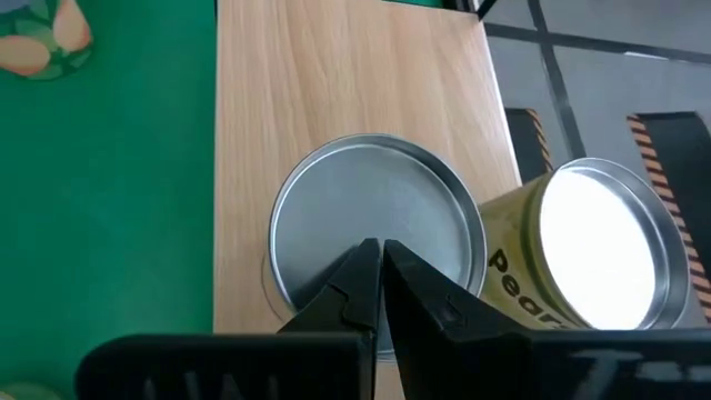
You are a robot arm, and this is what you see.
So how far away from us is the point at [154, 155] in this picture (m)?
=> 0.235 m
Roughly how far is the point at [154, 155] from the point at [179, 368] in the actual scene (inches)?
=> 9.2 in
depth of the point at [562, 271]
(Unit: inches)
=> 4.8 in
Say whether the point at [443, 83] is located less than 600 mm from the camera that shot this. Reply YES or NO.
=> YES
